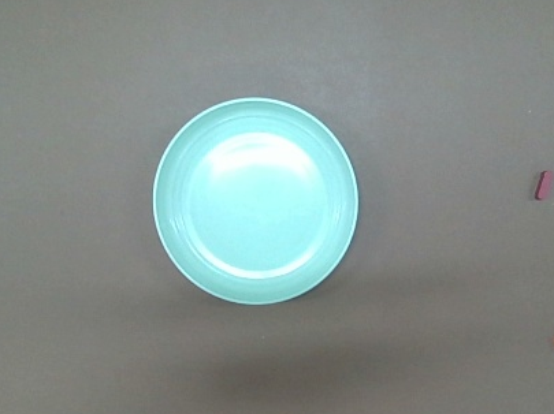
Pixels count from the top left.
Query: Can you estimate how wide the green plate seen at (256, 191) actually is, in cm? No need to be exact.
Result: 20
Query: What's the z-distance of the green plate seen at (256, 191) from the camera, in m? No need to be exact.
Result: 0.53
